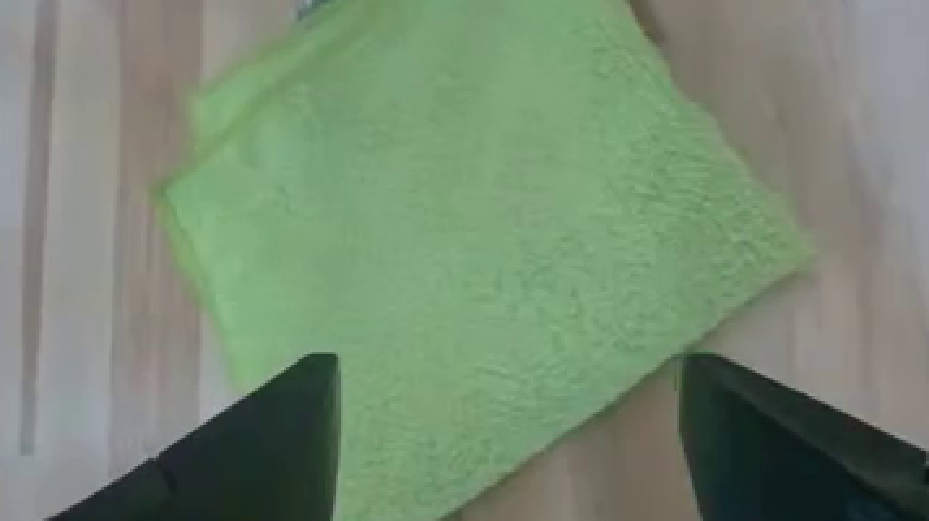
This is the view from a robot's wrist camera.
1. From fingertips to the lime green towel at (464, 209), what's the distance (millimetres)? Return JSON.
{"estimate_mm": 143}
